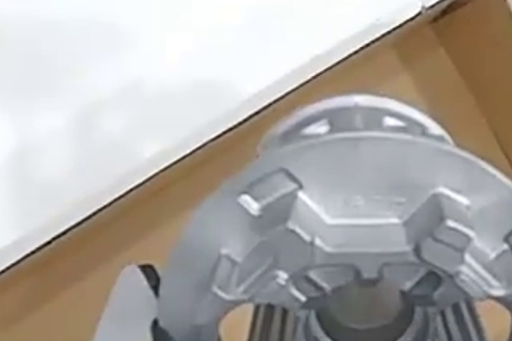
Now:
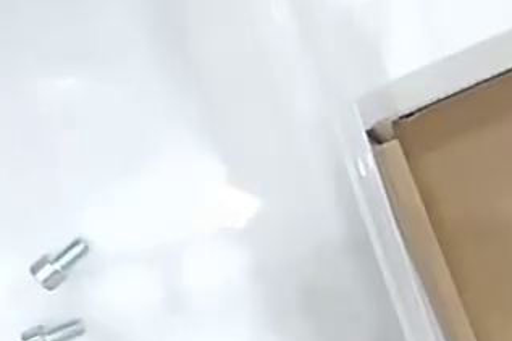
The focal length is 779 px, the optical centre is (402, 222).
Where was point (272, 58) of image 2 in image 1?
out of view
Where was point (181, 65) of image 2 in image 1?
out of view
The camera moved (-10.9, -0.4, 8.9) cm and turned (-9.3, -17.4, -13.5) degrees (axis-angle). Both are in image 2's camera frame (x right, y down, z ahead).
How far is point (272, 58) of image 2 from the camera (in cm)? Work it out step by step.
Same point in image 1: out of view, so can't triangulate
Depth ≈ 29.6 cm
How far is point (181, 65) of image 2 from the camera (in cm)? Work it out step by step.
Same point in image 1: out of view, so can't triangulate
Depth ≈ 29.3 cm
